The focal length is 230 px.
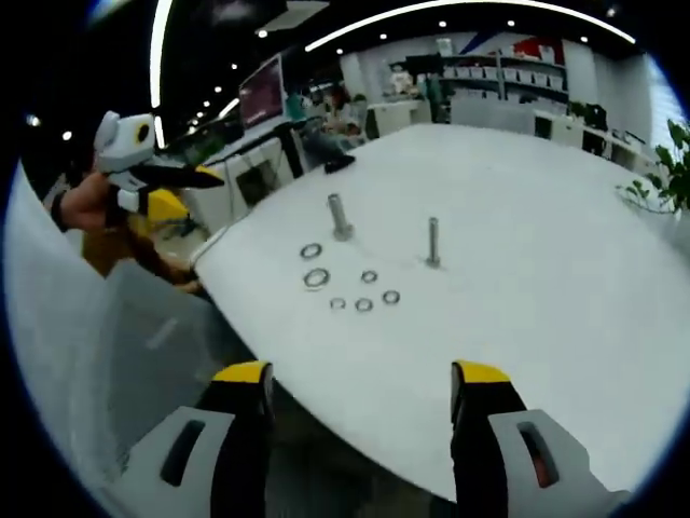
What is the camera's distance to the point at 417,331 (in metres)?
0.201

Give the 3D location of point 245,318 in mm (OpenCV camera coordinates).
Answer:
(-136, 71, 263)

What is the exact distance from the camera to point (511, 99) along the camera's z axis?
2531mm

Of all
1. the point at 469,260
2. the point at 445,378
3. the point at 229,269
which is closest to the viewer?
the point at 445,378

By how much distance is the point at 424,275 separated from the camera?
0.251m

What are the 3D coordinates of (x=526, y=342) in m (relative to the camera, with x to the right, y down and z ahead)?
(0.162, 0.074, 0.156)

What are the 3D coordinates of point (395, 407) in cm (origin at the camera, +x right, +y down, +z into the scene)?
(3.4, 11.5, 15.4)

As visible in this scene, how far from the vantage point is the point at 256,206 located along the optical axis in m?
0.555

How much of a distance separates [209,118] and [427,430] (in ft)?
16.413

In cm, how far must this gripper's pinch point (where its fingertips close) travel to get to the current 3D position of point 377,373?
6.7

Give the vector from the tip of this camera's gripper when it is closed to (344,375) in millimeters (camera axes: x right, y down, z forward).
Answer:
(-11, 37, 60)

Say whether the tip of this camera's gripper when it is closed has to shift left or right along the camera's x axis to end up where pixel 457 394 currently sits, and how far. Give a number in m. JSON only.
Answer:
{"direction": "right", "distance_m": 0.040}

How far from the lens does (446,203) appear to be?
0.356m

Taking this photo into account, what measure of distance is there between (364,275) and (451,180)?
0.304 meters

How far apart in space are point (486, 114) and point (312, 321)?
116.7cm

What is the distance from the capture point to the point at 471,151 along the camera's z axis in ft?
1.813

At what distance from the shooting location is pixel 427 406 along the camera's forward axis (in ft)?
0.483

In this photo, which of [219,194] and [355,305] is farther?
[219,194]

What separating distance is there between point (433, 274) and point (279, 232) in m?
0.287

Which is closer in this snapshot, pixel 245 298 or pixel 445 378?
pixel 445 378

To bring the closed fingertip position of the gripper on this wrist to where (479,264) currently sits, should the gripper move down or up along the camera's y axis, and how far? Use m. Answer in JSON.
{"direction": "up", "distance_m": 0.060}

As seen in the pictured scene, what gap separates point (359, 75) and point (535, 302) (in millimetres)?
4106

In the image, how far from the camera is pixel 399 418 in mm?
146

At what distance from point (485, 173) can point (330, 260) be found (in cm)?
40.5

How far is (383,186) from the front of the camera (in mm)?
458

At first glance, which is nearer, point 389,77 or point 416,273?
point 416,273

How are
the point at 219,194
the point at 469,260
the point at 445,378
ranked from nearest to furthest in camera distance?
1. the point at 445,378
2. the point at 469,260
3. the point at 219,194
